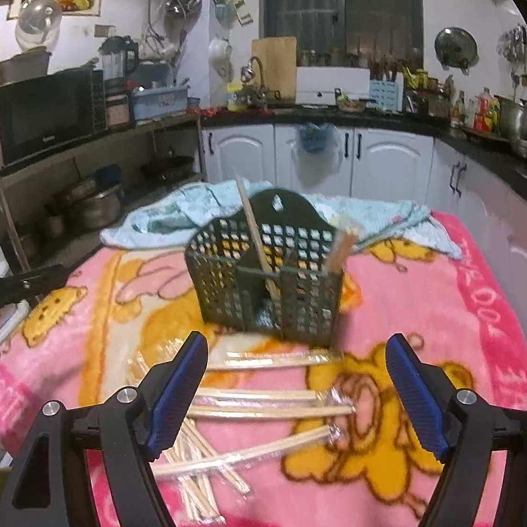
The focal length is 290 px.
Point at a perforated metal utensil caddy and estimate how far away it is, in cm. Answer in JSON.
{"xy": [227, 276], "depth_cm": 31.2}
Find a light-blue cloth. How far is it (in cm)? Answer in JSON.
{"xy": [170, 221], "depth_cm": 57.9}
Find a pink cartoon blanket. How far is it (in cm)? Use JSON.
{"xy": [350, 501], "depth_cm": 17.9}
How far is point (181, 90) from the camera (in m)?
1.255
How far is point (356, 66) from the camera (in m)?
1.591
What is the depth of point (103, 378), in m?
0.275
